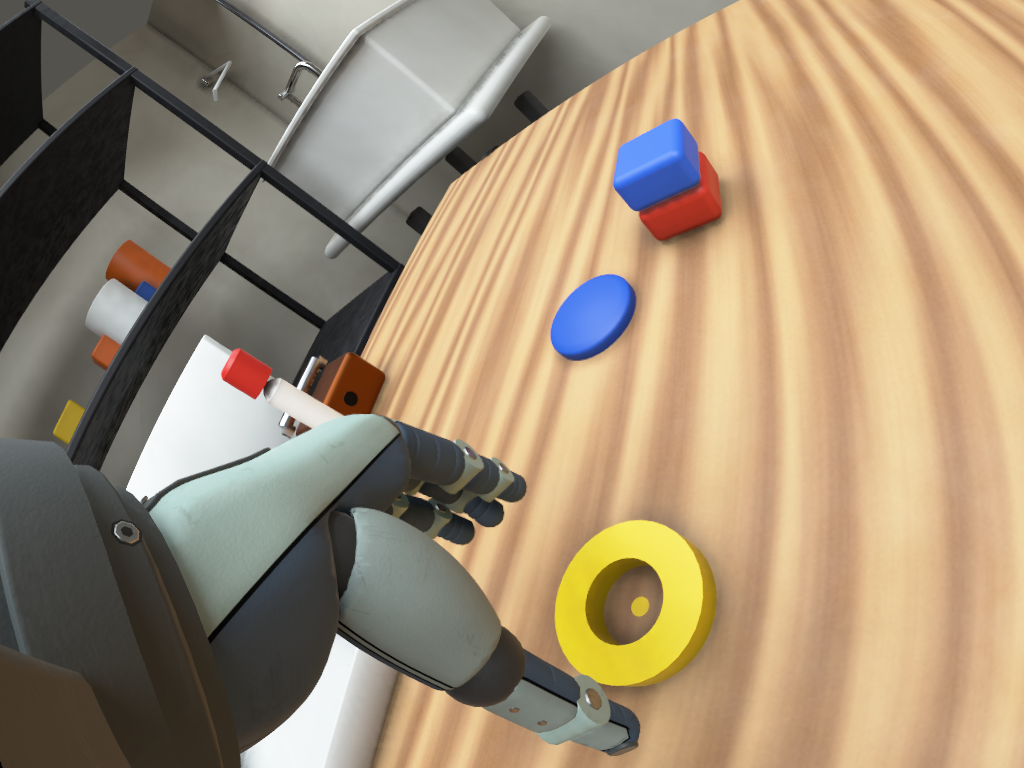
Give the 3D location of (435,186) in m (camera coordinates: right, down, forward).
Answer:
(-0.425, -1.098, 2.458)

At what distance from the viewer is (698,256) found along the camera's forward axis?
25.8 centimetres

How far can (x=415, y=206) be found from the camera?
2.624 metres

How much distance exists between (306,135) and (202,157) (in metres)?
1.160

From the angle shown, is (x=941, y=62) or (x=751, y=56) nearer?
(x=941, y=62)

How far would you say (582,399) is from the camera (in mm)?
269

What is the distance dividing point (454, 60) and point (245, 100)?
5.680ft

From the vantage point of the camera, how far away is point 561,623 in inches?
7.14

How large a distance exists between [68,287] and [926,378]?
2.396 m

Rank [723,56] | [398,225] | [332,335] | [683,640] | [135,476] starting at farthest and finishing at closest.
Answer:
[398,225] > [332,335] > [135,476] > [723,56] > [683,640]

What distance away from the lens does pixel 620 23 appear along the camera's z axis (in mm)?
1453

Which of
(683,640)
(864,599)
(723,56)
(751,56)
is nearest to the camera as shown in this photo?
(864,599)

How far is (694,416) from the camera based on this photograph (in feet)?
0.679

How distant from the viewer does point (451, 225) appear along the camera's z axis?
658mm

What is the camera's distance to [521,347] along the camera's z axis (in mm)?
345

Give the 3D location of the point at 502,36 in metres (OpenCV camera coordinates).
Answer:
(-0.033, -1.221, 1.356)

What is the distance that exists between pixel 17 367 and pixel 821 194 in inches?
92.17

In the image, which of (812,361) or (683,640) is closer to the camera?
(683,640)

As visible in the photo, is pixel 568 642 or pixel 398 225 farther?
pixel 398 225

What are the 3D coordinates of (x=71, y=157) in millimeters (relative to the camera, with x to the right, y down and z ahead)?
(-1290, -663, 842)

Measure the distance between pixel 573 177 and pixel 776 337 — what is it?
0.319m

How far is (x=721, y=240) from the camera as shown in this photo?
25.0 cm

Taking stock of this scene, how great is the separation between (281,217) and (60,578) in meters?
2.556
